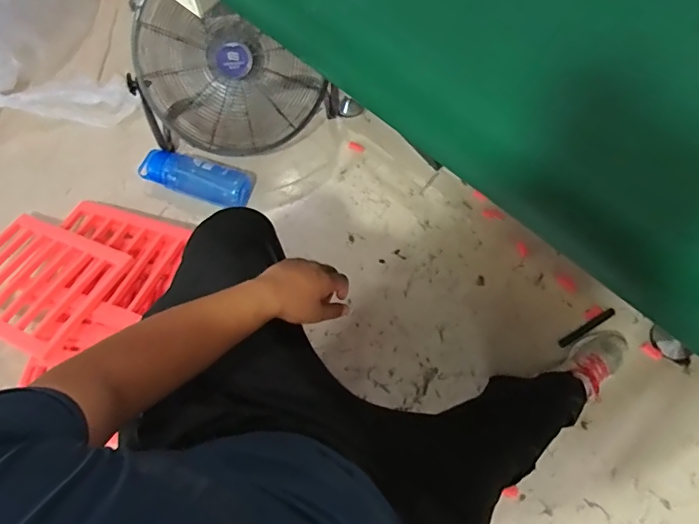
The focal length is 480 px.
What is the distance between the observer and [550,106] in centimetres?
41.3

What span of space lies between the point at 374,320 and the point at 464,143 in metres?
0.865

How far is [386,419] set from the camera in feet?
2.418

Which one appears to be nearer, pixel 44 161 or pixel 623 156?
pixel 623 156

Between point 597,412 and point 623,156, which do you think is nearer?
point 623,156

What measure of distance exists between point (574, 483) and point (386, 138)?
39.70 inches

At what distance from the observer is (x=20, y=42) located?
4.145ft

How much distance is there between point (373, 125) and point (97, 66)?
887 mm

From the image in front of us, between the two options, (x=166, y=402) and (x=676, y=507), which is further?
(x=676, y=507)

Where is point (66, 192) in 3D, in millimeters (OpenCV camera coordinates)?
(-805, -198, 1296)

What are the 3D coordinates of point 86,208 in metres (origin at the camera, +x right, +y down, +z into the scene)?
(-0.725, -0.148, 1.264)

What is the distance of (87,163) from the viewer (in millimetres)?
1301

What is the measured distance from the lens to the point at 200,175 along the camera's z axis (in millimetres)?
1263

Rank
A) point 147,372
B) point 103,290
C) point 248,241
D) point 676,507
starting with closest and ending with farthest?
point 147,372
point 248,241
point 103,290
point 676,507

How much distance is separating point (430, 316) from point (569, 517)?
557 mm

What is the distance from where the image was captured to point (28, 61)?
4.305 feet

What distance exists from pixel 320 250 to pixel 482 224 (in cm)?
44.9

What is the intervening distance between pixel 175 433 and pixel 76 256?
762 mm

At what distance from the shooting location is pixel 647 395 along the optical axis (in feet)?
4.223

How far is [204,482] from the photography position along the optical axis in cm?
31.7

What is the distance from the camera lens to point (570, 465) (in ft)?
3.936

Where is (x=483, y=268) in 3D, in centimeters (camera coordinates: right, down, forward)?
(35.6, 1.7, 132.8)

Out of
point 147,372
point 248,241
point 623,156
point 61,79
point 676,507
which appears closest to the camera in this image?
point 623,156
